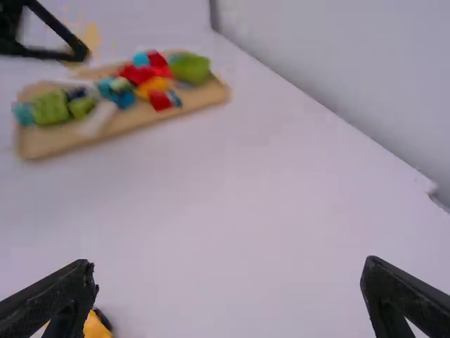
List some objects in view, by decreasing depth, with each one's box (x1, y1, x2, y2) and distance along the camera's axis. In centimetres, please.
1. red block: [147, 51, 168, 67], 62.9 cm
2. blue block: [132, 52, 150, 67], 62.6 cm
3. red block: [151, 65, 174, 79], 59.5 cm
4. green block: [169, 54, 210, 85], 57.8 cm
5. red block: [119, 65, 155, 86], 55.9 cm
6. orange block: [134, 77, 171, 100], 54.3 cm
7. blue block: [97, 77, 115, 101], 52.0 cm
8. green block: [110, 77, 133, 92], 51.8 cm
9. blue block: [112, 91, 136, 110], 51.8 cm
10. blue block: [167, 89, 182, 107], 50.9 cm
11. blue block: [65, 87, 86, 102], 50.4 cm
12. red block: [149, 91, 172, 111], 50.1 cm
13. blue block: [12, 102, 34, 126], 48.3 cm
14. green block: [32, 90, 70, 125], 48.1 cm
15. green block: [68, 96, 97, 120], 48.1 cm
16. white block: [78, 101, 118, 137], 47.4 cm
17. wooden tray: [15, 62, 229, 159], 46.0 cm

